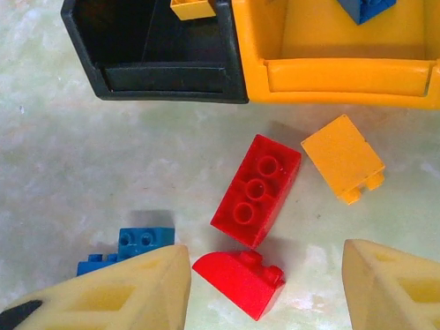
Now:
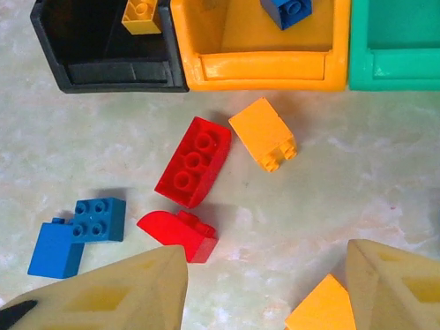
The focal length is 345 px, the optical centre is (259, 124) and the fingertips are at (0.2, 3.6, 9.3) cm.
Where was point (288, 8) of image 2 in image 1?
out of view
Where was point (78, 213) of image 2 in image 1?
[123, 245]
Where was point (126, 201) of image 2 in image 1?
[175, 229]
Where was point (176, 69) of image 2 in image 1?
[236, 77]
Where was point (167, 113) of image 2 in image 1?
[220, 124]
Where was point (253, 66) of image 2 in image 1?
[333, 77]
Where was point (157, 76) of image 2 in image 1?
[210, 84]
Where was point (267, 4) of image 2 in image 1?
out of view
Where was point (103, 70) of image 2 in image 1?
[146, 75]
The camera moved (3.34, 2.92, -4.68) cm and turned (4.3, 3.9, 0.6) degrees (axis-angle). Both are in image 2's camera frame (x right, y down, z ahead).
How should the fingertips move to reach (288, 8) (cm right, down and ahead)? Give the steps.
Match in image 1: out of view, so can't triangulate
Depth by eye ~ 28.2 cm
Right of the camera = (x - centre x) * depth / focal length = (288 - 259) * 28.2 / 345 = 2.4 cm
Down from the camera = (y - centre y) * depth / focal length = (8 - 124) * 28.2 / 345 = -9.5 cm
Offset = (right, down, depth) - fingertips = (2.4, -9.5, 28.2) - (0.2, 3.6, 9.3) = (2.2, -13.1, 18.9) cm
Between the fingers? no
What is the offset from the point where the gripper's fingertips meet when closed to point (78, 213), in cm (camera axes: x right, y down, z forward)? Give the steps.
Match in image 1: (123, 245)
Lens distortion: small
With the camera's turn undone = (123, 245) rotated by (-4.3, -3.9, -0.6) degrees = (92, 281)
Shift in y = 281 - 213 = 68 px
Pixels from centre = 281 - 124 = 157 px
Depth = (focal length * move down - pixels from centre * move ahead) / shift = (345 * 2.92 - 157 * (-4.68)) / 68 = (1007.4 - (-734.76)) / 68 = 1742.16 / 68 = 25.6 cm
Right of the camera = (x - centre x) * depth / focal length = (78 - 259) * 25.6 / 345 = -13.4 cm
Down from the camera = (y - centre y) * depth / focal length = (213 - 124) * 25.6 / 345 = 6.6 cm
Offset = (right, down, depth) - fingertips = (-13.4, 6.6, 25.6) - (0.2, 3.6, 9.3) = (-13.6, 3.0, 16.3) cm
Between the fingers? no
